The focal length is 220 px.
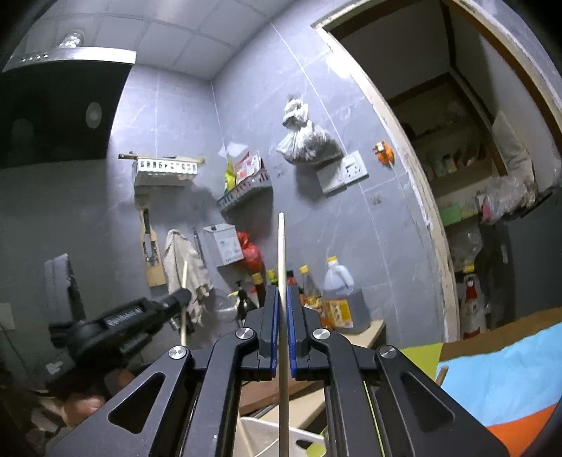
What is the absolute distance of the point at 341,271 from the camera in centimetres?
63.6

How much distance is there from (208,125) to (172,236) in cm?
68.3

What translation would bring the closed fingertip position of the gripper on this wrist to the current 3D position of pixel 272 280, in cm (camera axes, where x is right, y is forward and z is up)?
(-2.6, 71.0, -14.2)

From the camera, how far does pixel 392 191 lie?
57.1 centimetres

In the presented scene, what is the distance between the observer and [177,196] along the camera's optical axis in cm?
81.1

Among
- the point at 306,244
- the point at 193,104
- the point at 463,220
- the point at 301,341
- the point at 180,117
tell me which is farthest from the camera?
the point at 463,220

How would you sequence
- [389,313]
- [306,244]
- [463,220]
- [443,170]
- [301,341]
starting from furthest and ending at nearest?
1. [443,170]
2. [463,220]
3. [306,244]
4. [389,313]
5. [301,341]

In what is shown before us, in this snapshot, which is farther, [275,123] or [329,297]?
[275,123]

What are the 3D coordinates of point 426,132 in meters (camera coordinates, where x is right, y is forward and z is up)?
(1.272, 1.389, 0.882)

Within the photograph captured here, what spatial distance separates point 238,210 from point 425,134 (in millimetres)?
1684

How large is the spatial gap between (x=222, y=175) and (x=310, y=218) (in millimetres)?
518

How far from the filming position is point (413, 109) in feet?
4.697

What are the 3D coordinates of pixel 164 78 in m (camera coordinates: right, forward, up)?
(-0.669, 0.885, 0.916)

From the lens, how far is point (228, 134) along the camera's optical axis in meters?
1.048

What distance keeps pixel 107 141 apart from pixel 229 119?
0.681m

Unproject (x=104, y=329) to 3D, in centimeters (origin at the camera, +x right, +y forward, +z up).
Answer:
(-11.9, 10.1, -6.5)

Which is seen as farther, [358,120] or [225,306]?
[225,306]

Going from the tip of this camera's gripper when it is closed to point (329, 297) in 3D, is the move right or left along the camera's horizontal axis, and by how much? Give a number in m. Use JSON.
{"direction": "right", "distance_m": 0.158}

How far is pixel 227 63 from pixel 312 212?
1.146 m

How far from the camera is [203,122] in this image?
1.017 metres

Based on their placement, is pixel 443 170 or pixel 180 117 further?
pixel 443 170

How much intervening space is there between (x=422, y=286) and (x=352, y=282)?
0.730 feet

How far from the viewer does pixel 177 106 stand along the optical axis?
914 millimetres

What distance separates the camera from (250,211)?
3.208 ft

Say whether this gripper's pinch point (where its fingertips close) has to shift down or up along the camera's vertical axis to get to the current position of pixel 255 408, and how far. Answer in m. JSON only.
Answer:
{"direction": "down", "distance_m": 0.307}

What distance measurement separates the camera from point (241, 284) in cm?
77.8

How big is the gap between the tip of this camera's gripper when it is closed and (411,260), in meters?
0.576
